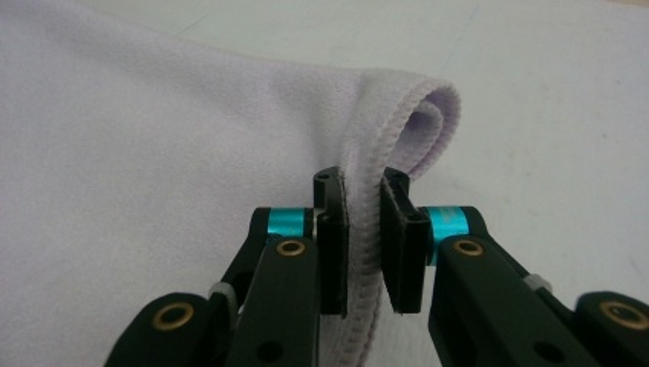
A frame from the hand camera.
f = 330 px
The distance from the camera to pixel (x=270, y=309) is 5.2 cm.
The distance from the camera to the hem seen at (x=365, y=222) is 9.5 cm.
The distance from the camera to pixel (x=443, y=63) is 22.5 cm.
The distance from the camera to pixel (x=553, y=263) is 13.7 cm.
The distance from the camera to pixel (x=475, y=187) is 16.2 cm.
The distance from the camera to pixel (x=97, y=248) is 15.2 cm.
